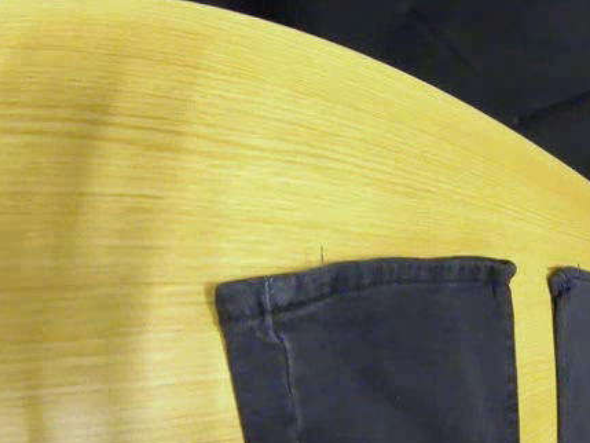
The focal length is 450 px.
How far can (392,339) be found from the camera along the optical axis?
17.6 centimetres

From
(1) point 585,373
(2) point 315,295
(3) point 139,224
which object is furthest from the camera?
(1) point 585,373

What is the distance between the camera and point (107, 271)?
0.414ft

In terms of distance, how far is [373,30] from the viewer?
0.655m

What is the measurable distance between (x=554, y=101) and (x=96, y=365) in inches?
29.61

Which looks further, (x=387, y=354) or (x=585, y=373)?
(x=585, y=373)

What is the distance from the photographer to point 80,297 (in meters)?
0.119

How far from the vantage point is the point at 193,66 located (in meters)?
0.166

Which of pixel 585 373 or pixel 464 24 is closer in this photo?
pixel 585 373

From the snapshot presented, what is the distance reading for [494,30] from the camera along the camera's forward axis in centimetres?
57.3

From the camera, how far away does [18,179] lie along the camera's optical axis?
0.119 meters

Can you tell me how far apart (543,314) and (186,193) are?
259 mm

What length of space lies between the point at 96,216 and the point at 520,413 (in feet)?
0.860

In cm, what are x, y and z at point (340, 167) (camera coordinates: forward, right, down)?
(19.0, 1.9, -2.7)

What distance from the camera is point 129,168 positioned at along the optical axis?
0.461 ft

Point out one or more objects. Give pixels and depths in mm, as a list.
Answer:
- desk [72, 248]: 123 mm

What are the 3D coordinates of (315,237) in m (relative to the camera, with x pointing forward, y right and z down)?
(0.170, 0.008, 0.007)

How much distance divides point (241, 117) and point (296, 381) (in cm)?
11.5
